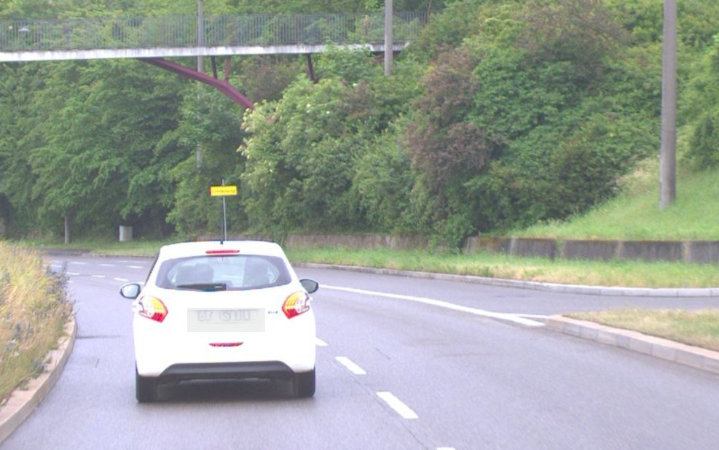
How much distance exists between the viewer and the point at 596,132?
2577 inches

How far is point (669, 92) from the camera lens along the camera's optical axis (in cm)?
6700

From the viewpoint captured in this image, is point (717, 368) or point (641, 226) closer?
point (717, 368)

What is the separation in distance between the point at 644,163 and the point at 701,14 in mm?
9035

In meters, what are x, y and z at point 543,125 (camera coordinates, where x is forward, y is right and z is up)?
(67.30, 4.94, 2.65)

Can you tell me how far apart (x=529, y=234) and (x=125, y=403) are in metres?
42.9

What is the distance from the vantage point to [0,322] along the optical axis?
22076mm

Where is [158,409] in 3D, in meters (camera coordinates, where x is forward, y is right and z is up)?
(21.46, -1.73, -1.58)

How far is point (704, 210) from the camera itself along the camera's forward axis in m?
54.9

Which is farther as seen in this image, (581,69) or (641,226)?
(581,69)

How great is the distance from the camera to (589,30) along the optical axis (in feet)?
226

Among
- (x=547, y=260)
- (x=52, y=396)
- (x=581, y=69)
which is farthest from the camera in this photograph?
(x=581, y=69)

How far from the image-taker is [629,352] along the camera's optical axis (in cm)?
2747

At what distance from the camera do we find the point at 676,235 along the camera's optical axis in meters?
52.1

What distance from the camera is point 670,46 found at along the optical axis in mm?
68459

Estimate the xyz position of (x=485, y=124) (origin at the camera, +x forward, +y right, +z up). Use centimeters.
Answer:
(6697, 337, 268)

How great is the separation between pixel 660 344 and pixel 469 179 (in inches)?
1693

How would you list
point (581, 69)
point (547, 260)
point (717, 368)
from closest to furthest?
1. point (717, 368)
2. point (547, 260)
3. point (581, 69)

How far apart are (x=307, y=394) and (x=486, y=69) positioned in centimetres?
4647

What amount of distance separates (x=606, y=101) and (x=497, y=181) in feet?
11.8

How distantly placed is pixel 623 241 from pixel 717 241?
6.80m

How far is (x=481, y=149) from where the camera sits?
67.0m

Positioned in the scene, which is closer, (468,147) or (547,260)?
(547,260)
